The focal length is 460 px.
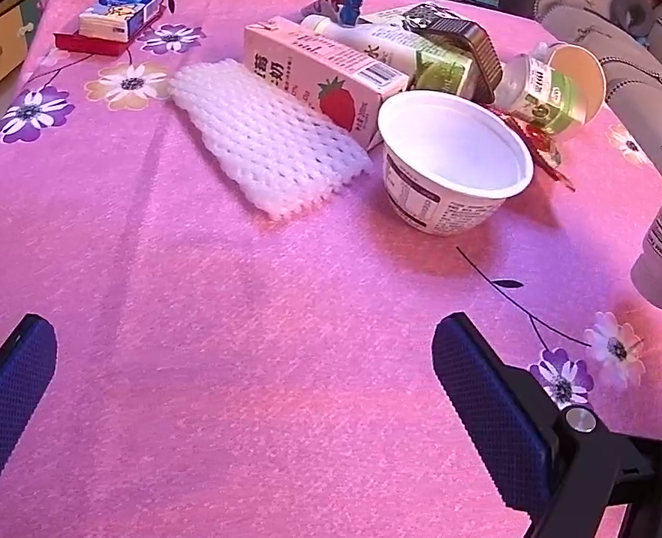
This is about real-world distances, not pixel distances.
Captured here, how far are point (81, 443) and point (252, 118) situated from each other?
0.217m

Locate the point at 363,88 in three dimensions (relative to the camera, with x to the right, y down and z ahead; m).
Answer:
(0.023, -0.113, 0.277)

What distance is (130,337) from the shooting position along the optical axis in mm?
198

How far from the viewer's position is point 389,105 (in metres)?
0.258

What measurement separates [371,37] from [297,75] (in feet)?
0.240

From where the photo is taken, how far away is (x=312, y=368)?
0.680ft

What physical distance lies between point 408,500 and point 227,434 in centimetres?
8.2

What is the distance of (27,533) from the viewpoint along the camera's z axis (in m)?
0.133

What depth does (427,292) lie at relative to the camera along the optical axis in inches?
9.71

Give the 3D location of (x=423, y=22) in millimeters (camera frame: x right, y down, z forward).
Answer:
(103, -240, 411)

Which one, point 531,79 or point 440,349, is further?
point 531,79

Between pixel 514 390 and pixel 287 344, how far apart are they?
0.140 metres

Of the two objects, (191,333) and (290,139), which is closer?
(191,333)

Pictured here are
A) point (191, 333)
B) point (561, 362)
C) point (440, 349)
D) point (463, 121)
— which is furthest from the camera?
point (463, 121)

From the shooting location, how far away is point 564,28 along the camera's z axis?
64.42 inches

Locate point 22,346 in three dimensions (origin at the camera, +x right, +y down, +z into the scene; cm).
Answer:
(-6.4, 1.9, 8.1)

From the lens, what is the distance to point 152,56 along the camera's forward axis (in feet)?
1.141

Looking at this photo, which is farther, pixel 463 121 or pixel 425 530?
pixel 463 121

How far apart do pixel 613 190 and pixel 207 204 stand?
0.335m

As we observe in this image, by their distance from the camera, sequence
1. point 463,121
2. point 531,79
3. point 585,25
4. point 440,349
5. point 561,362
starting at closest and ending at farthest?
point 440,349 < point 561,362 < point 463,121 < point 531,79 < point 585,25

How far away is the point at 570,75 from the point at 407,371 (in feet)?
1.079

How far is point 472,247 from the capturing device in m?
0.273

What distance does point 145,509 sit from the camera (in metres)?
0.154
